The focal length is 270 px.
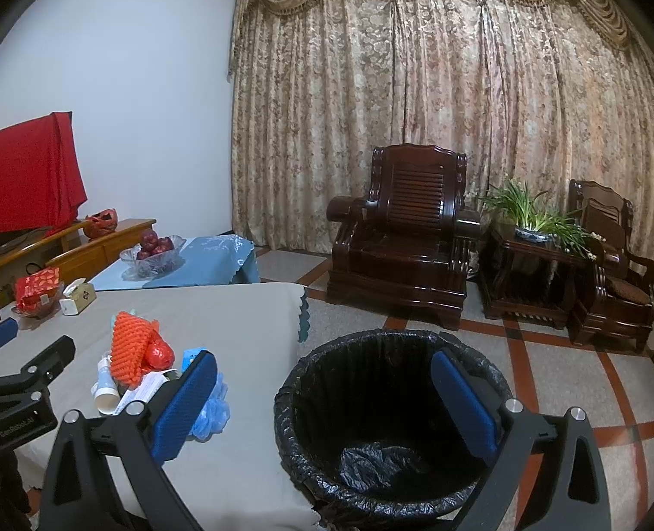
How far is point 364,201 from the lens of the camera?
1.736 meters

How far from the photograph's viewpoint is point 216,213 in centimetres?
253.3

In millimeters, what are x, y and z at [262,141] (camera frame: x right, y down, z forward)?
(-631, -1232, 2360)

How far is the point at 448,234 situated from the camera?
166.1 cm

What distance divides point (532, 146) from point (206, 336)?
225.7 centimetres

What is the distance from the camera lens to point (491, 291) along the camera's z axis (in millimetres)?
1405

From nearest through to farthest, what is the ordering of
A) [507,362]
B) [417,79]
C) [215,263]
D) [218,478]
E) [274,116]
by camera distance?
[218,478] < [215,263] < [507,362] < [417,79] < [274,116]

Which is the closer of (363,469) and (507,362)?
(363,469)

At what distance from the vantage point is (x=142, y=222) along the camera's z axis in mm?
1419

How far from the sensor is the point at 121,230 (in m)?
1.256

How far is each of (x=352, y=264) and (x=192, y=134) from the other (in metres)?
1.917

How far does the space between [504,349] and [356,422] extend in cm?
109.7

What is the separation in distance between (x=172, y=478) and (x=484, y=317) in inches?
65.65

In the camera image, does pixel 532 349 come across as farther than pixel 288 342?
Yes

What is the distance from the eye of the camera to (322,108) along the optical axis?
2062 millimetres

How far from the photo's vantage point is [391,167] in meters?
1.834

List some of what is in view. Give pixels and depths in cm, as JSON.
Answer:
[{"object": "black bag", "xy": [393, 430], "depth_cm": 45.6}]

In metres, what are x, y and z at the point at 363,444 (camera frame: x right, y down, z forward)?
(0.076, 0.362, 0.446)
